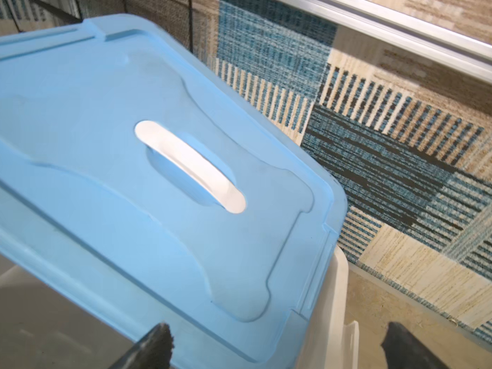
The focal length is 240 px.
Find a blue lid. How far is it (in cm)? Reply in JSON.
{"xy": [91, 179], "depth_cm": 17.2}
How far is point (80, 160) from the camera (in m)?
0.174
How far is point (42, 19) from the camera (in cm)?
54.6
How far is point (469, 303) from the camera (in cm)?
46.2
